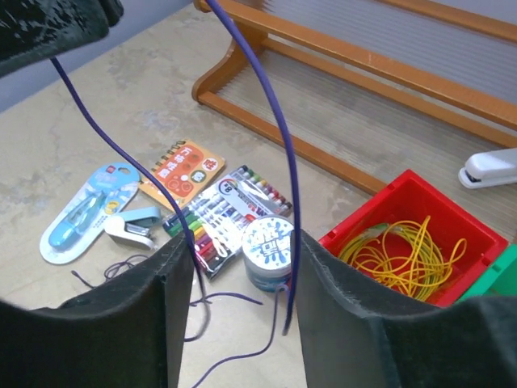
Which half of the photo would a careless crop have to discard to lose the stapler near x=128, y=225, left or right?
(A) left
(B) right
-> A
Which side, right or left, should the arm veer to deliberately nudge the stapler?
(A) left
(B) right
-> A
